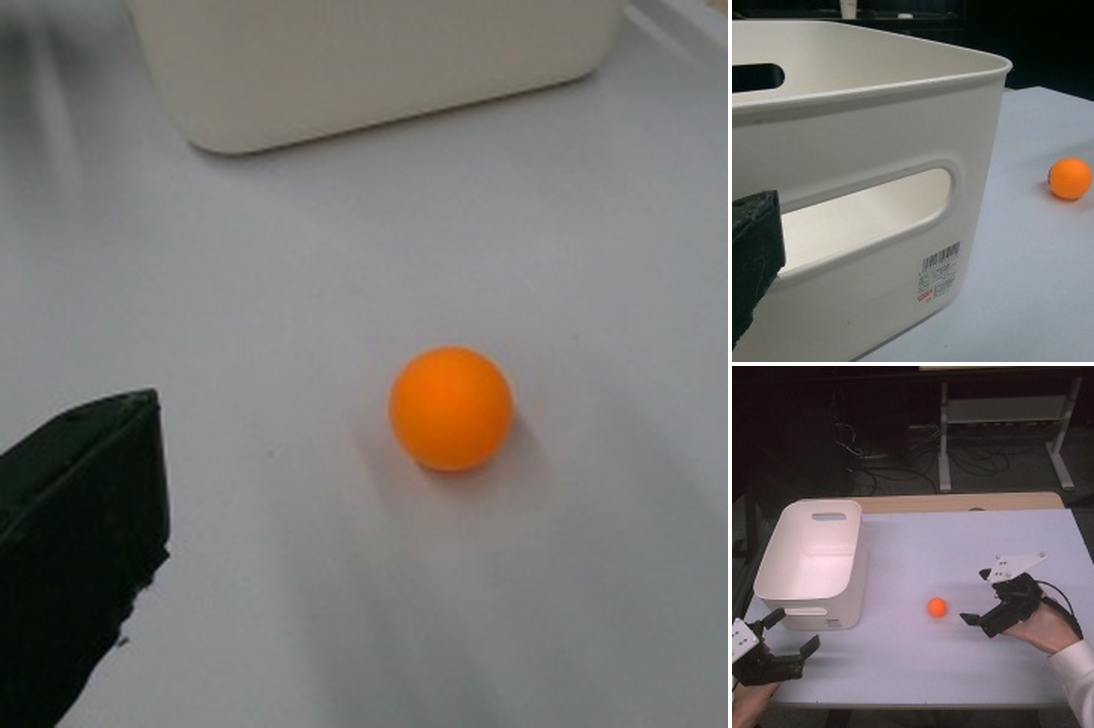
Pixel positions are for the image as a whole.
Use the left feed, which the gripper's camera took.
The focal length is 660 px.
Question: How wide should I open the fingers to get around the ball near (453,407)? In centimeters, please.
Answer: 3.9 cm.

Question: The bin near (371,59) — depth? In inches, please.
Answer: 11.5 in.

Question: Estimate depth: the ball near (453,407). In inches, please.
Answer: 7.7 in.

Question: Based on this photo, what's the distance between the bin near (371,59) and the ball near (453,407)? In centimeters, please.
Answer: 18.0 cm.

